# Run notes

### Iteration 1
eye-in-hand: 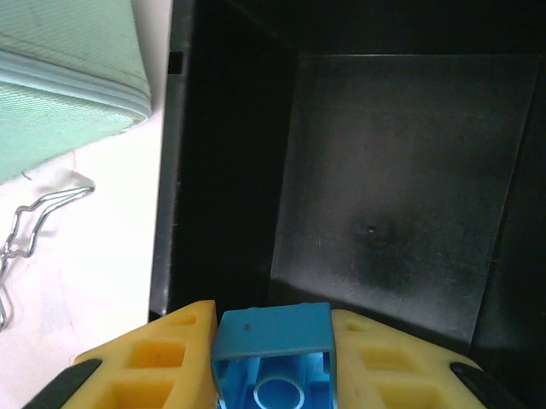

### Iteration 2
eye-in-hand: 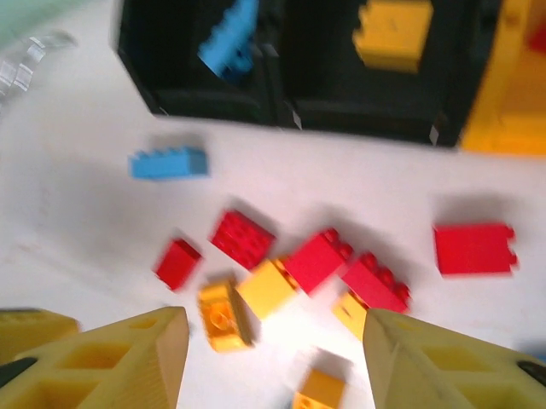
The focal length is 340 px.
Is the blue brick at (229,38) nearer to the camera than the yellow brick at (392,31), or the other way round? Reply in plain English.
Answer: That would be the yellow brick.
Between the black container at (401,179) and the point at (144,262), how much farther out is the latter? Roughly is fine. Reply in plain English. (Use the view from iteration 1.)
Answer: Roughly 3 inches.
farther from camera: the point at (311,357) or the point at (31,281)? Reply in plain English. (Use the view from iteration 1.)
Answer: The point at (31,281), by depth.
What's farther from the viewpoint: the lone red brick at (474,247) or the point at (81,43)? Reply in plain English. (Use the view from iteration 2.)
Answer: That's the point at (81,43).
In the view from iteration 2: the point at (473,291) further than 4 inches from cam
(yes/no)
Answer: yes
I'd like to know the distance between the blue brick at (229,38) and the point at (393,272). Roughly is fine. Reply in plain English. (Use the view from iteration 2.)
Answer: My estimate is 9 inches.
